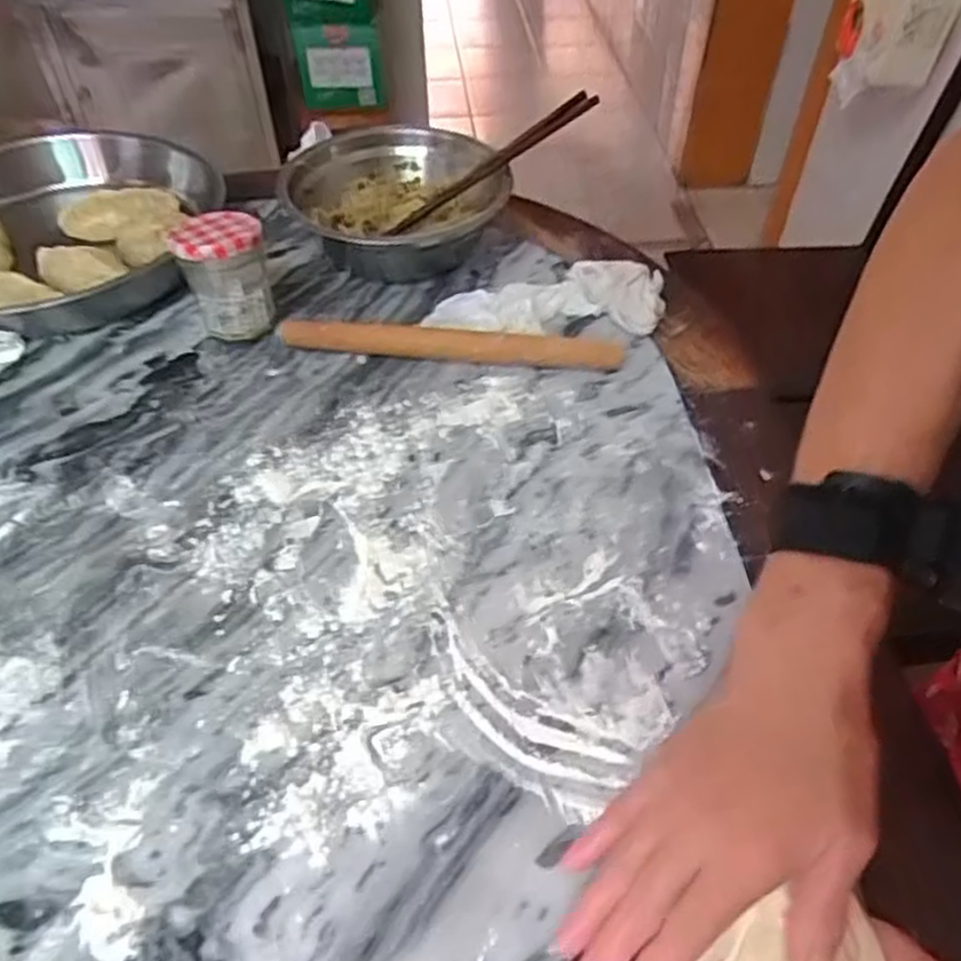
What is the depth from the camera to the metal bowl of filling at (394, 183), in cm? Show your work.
Edge pixels: (279, 193), (511, 193)
True span parallel to the image plane: about 22.4 cm
Span in the image = 511 - 279 = 232 px
Focal length: about 770 px
Distance from the camera = focal length * true span / span in the image = 770 * 22.4 / 232 = 74.3 cm
